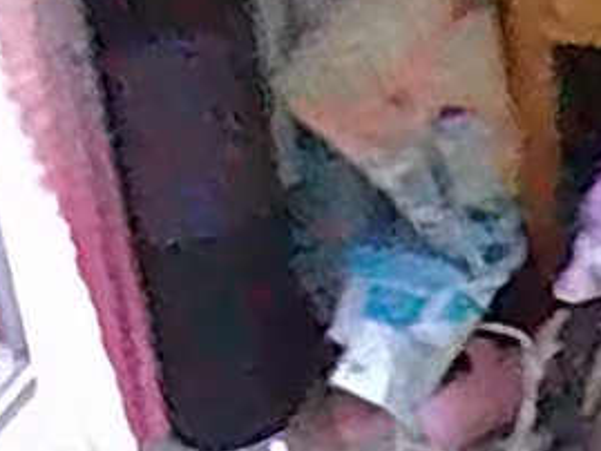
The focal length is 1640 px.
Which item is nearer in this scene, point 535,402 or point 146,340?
point 535,402

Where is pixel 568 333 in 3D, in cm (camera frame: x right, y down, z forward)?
(31.0, 12.5, 188.2)

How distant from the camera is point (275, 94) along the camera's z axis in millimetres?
2064

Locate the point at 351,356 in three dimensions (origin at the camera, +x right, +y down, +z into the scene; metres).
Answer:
(0.067, 0.169, 2.116)

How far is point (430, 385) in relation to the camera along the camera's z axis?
212.3 centimetres

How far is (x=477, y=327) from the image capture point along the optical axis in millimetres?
2106

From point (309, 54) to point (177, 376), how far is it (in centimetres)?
46.9

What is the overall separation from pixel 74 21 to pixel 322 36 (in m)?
0.301

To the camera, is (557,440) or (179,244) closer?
(557,440)

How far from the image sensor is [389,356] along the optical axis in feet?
6.966

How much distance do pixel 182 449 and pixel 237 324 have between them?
18.0cm

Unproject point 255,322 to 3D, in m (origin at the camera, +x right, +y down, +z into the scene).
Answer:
(-0.059, 0.128, 2.168)

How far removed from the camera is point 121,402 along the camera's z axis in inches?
87.13

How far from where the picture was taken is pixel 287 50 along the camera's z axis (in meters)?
2.024

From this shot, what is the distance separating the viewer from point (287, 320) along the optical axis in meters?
2.165

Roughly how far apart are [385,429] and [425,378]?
0.281 feet

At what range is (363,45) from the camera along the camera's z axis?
2.019 m

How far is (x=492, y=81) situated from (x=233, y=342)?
19.44 inches

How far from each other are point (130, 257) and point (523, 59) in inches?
22.69

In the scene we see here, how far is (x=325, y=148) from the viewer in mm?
2090
